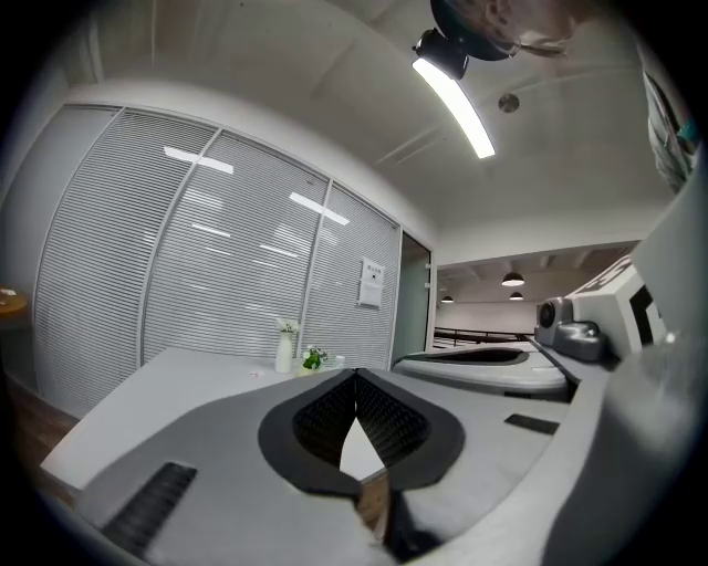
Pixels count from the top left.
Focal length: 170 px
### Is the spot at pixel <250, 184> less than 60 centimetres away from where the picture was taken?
no

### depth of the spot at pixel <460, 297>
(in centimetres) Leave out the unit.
484

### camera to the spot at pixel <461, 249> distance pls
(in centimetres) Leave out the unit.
251

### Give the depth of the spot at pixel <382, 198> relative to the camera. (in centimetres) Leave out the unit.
204

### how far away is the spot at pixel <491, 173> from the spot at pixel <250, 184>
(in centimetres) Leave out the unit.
363

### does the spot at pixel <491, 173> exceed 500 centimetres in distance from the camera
no

